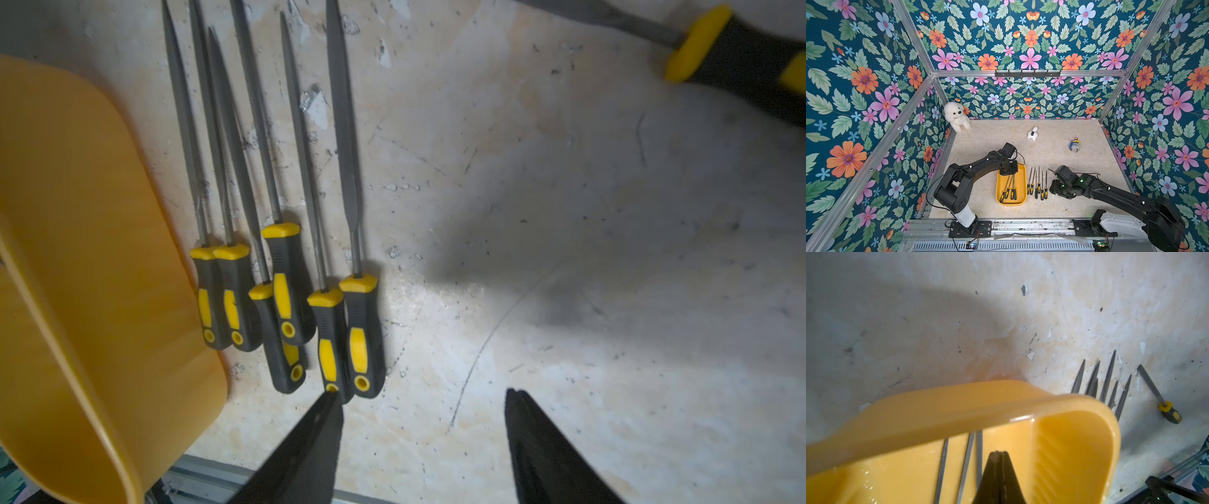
<question>whats the distance to the lone file seen at (741,57) from the gripper fingers
Use millimetres. Roughly is fine. Spell it out.</question>
<answer>One hundred twenty-nine millimetres</answer>
